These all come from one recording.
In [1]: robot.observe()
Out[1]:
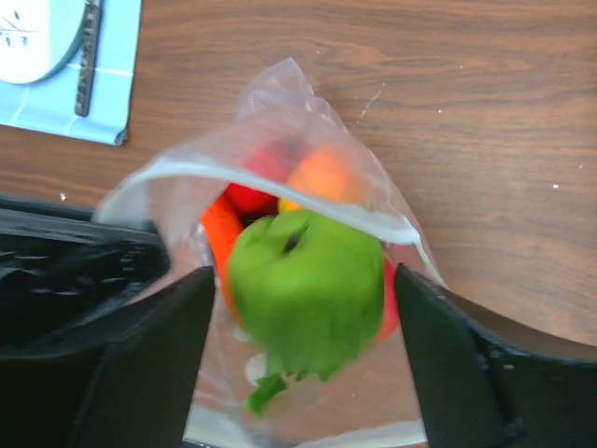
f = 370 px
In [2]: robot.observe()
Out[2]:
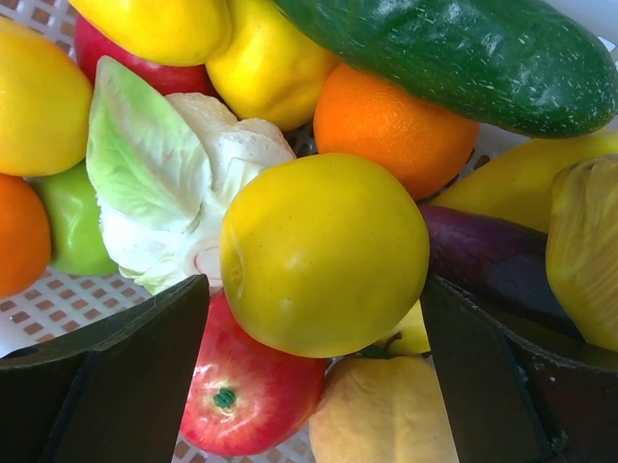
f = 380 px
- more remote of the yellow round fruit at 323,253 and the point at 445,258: the point at 445,258
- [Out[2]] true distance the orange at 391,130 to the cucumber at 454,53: 4.3 centimetres
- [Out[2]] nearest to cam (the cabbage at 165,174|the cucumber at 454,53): the cucumber
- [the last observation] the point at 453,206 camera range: 17.4 centimetres
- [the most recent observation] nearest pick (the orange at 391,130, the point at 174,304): the point at 174,304
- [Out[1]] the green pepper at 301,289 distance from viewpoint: 13.1 centimetres
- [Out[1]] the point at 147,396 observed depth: 9.0 centimetres
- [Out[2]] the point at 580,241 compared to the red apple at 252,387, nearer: the point at 580,241
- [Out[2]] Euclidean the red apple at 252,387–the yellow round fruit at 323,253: 7.4 centimetres
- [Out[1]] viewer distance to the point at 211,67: 35.6 centimetres
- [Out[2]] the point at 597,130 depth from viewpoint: 12.4 centimetres
